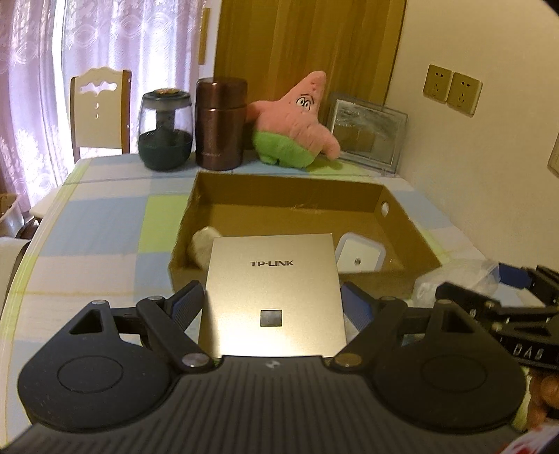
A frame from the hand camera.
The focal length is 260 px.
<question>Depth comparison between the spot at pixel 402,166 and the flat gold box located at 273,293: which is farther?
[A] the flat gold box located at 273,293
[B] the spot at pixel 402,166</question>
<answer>B</answer>
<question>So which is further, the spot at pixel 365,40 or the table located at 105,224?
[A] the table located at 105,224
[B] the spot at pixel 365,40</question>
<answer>B</answer>
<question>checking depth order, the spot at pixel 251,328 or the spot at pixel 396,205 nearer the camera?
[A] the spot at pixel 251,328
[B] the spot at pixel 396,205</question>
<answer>A</answer>
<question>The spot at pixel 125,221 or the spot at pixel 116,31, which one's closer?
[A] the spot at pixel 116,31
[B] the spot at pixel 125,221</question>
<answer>B</answer>
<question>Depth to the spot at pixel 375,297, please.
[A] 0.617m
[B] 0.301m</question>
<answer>B</answer>
